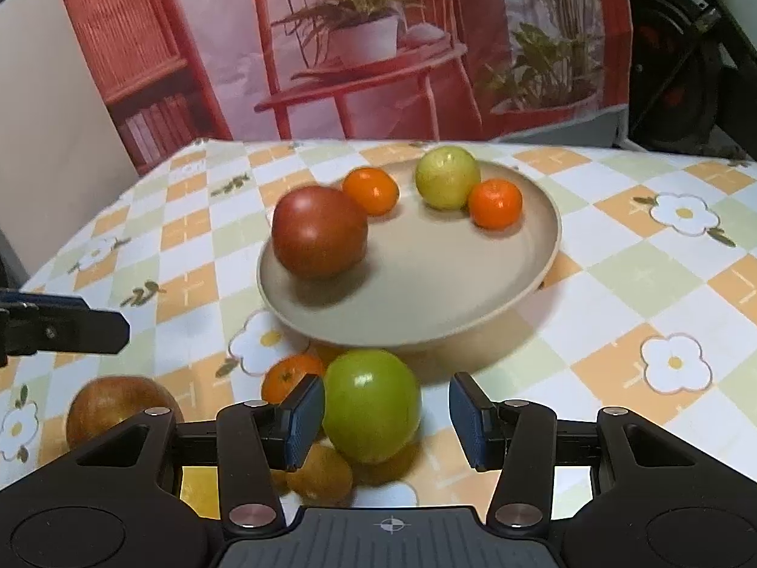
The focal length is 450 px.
(1) If the green fruit located at 371,415 were moved to the other side of the orange located at 493,202, which way would it travel in the picture, right or left?
Solution: Right.
(2) Suppose a person claims the orange located at 493,202 is closer to the lens than the green fruit located at 371,415. Is that person right or wrong?
Solution: Wrong.
(3) First claim: the green fruit located at 371,415 is not nearer the camera than the orange located at 493,202. Second claim: the orange located at 493,202 is not nearer the camera than the green fruit located at 371,415. Which is mistaken, the second claim or the first claim?
Solution: The first claim.
(4) Tapping the orange located at 493,202 on its right edge sends it which way, toward the centre or away from the centre of the image?
Solution: Toward the centre.
